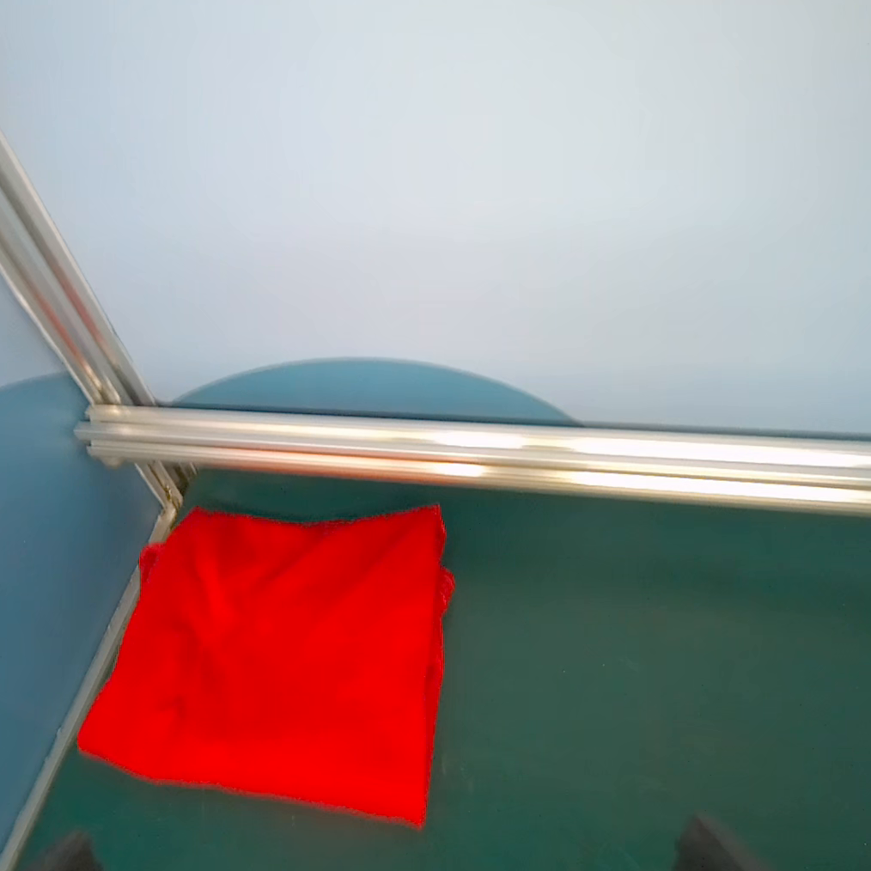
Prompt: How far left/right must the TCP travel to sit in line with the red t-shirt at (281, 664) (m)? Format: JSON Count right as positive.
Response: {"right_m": -0.07}

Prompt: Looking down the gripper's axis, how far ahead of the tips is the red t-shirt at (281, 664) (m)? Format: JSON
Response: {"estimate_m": 0.24}

